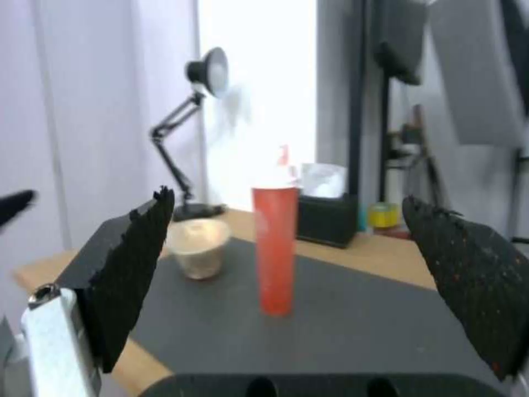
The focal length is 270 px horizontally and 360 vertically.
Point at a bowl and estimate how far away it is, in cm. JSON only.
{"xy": [197, 241], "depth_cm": 68.6}
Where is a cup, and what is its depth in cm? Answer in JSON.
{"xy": [274, 203], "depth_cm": 42.4}
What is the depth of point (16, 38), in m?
0.94
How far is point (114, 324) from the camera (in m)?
0.08
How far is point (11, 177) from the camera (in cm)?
94.6
